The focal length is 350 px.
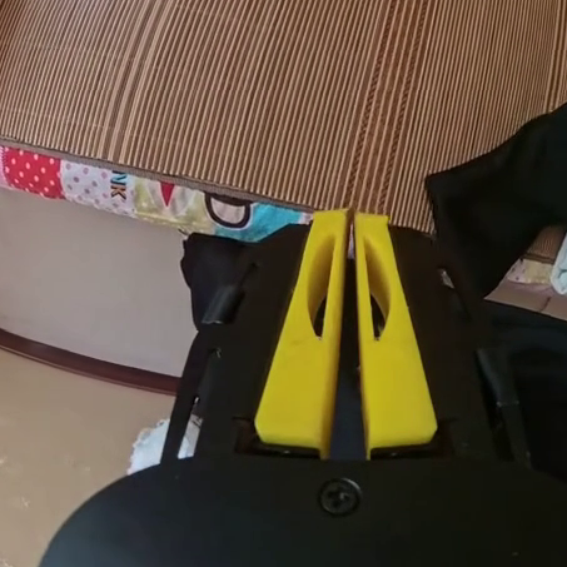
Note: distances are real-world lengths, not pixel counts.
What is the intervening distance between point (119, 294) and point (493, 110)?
98.2 centimetres

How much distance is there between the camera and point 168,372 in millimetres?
1041

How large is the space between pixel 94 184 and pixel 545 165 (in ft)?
1.941

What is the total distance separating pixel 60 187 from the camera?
387 mm

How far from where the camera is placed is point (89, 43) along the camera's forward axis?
12.96 inches

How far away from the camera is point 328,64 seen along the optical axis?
36.3 cm

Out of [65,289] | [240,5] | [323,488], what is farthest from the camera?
[65,289]

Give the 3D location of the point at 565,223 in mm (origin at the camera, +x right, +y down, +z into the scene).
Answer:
(473, -87, 462)

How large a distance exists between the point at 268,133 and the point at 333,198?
0.109 m

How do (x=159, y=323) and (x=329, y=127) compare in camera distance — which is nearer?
(x=329, y=127)

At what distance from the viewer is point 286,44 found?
35.0 cm

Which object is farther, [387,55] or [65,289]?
[65,289]

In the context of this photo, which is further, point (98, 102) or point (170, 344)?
point (170, 344)

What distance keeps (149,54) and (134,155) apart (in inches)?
4.69

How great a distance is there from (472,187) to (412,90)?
15.0cm

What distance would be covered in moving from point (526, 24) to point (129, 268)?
41.12 inches

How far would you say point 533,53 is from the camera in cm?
36.8

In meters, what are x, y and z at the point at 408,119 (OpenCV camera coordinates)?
(0.154, -0.205, 0.389)

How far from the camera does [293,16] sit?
0.340m

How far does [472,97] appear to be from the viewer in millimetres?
386

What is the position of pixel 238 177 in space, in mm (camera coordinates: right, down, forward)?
(-54, -119, 390)

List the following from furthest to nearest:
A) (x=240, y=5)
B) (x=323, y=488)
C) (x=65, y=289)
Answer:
(x=65, y=289) > (x=240, y=5) > (x=323, y=488)

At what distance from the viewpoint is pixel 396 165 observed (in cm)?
40.4
